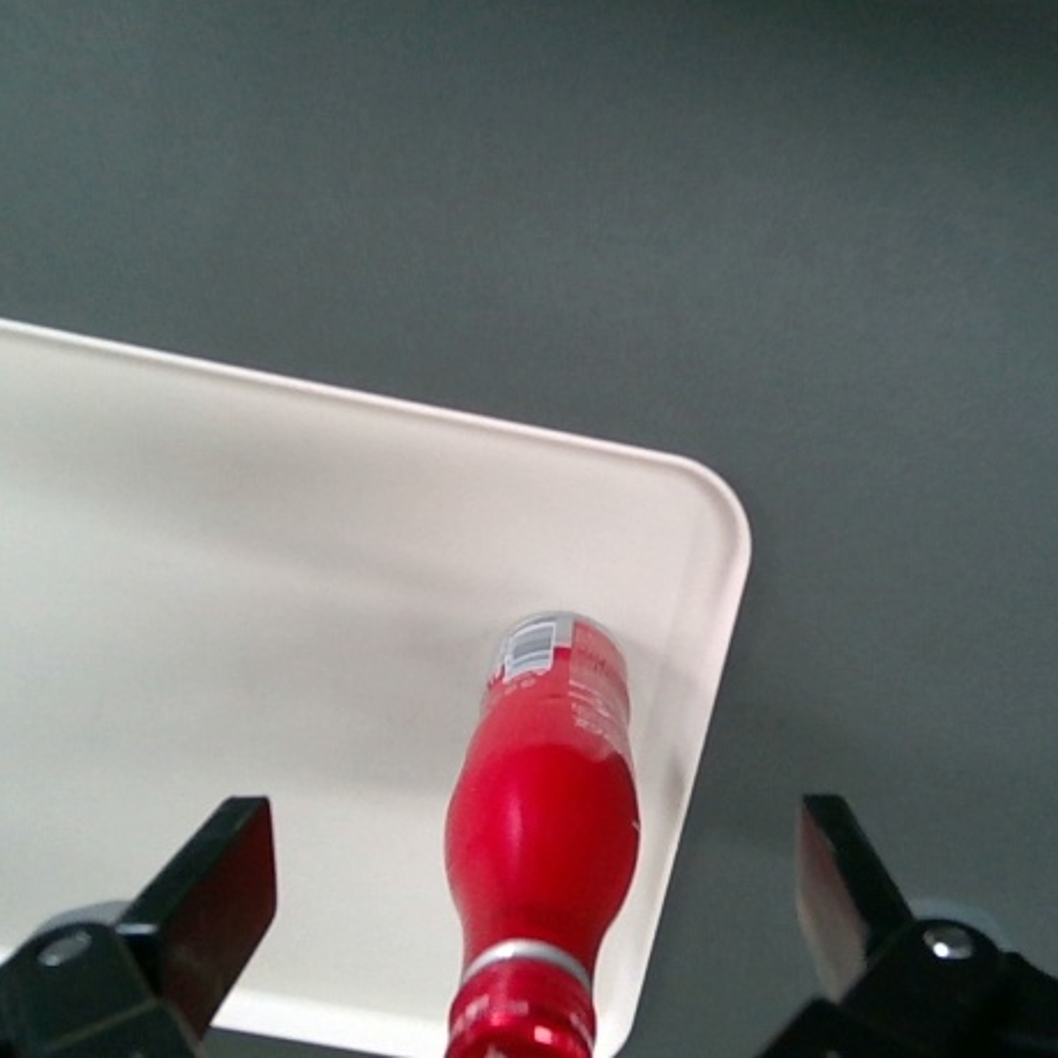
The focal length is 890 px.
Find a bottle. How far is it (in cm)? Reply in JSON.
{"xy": [542, 805], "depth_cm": 17.9}
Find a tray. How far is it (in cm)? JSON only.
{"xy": [144, 584], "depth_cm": 31.5}
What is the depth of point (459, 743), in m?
0.329
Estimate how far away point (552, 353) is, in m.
0.301
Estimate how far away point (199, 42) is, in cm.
27.8
